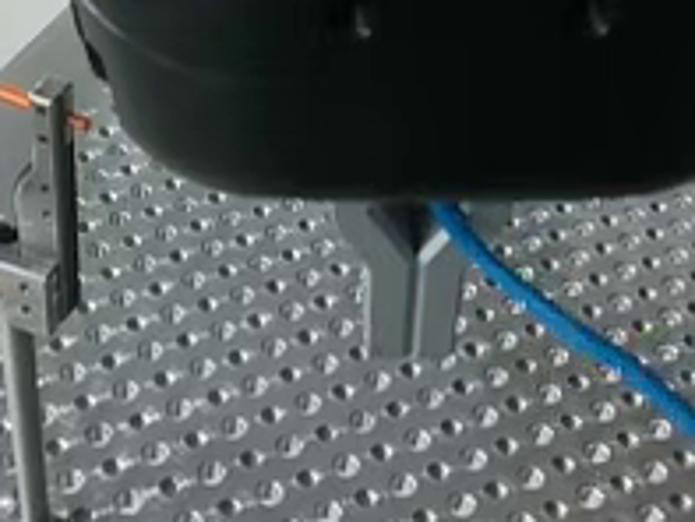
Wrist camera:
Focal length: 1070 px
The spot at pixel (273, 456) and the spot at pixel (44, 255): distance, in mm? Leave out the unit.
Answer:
146
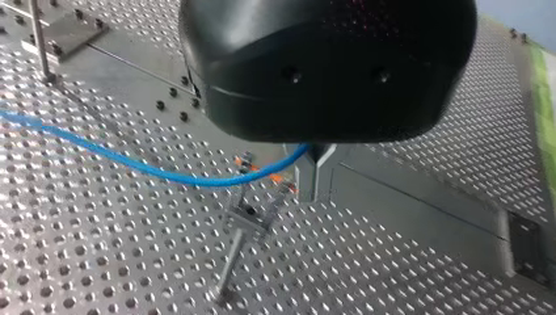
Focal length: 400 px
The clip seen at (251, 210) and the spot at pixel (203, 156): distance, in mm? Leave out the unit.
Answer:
198
